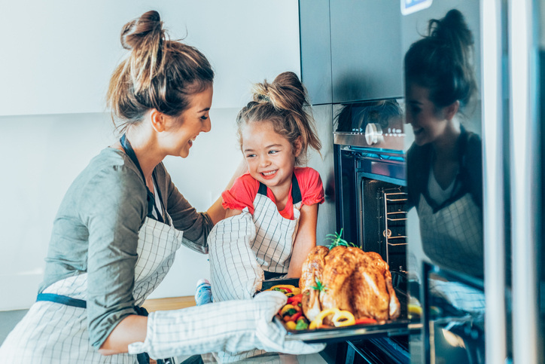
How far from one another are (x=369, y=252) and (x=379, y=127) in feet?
0.99

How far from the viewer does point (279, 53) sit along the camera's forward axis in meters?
1.77

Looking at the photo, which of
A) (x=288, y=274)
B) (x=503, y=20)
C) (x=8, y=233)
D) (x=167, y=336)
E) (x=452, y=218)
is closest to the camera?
(x=503, y=20)

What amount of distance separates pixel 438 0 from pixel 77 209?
0.81 meters

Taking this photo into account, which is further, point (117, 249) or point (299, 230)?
point (299, 230)

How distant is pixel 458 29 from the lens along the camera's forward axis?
0.73m

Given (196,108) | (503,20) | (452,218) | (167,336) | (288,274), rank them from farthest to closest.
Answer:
(288,274) > (196,108) > (167,336) > (452,218) > (503,20)

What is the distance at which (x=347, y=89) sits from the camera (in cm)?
137

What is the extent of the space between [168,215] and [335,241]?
459mm

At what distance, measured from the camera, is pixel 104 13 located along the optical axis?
162 cm

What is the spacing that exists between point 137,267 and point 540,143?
2.86ft

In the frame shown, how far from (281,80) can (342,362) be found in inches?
32.3

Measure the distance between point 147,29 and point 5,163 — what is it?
1.07 m

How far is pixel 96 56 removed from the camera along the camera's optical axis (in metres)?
1.63

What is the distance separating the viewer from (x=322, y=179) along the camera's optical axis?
1635 mm

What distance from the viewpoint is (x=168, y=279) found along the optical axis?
202 centimetres

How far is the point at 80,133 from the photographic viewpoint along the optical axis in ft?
6.28

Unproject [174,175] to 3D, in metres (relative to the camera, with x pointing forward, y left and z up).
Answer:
(1.98, 0.39, 0.03)

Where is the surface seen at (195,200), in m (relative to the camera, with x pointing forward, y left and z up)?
(2.01, 0.31, -0.08)

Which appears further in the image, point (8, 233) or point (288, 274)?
point (8, 233)

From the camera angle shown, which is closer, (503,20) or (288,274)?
(503,20)

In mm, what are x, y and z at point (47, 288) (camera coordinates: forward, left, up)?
(1133, 511, -240)

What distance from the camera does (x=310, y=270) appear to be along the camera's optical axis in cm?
106
